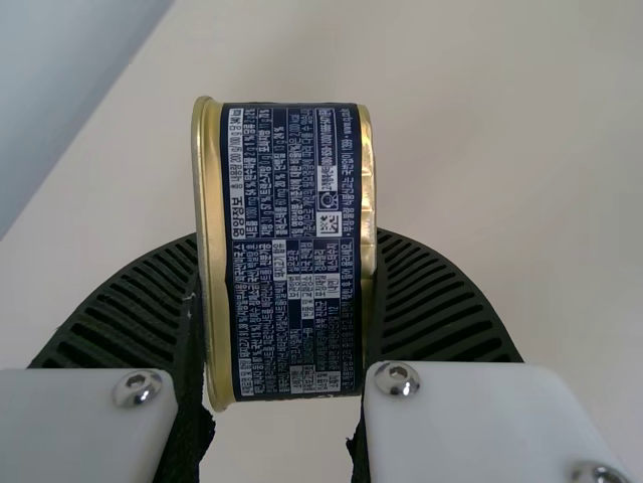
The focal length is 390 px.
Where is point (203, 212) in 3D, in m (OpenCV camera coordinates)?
(-0.031, -0.006, 0.102)

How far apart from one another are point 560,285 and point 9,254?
474mm

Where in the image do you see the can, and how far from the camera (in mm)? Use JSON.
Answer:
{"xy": [290, 252], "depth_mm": 104}

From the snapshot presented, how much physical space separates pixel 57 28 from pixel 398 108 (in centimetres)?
31.1

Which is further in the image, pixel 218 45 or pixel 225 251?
pixel 218 45

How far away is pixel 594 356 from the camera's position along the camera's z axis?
0.765 feet

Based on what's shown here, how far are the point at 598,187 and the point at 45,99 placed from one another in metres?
0.467

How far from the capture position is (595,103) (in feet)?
0.865

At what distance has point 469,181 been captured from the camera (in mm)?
275

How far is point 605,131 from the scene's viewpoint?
0.846ft

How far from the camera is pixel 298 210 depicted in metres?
0.104

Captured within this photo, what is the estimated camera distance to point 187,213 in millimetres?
333

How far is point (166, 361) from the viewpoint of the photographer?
80 mm

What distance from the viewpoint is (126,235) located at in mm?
344

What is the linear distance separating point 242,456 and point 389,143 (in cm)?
25.0

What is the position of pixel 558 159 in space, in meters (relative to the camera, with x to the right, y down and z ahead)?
(0.160, -0.051, 0.262)

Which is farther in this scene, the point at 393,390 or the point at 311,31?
the point at 311,31

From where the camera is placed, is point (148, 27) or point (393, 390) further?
point (148, 27)
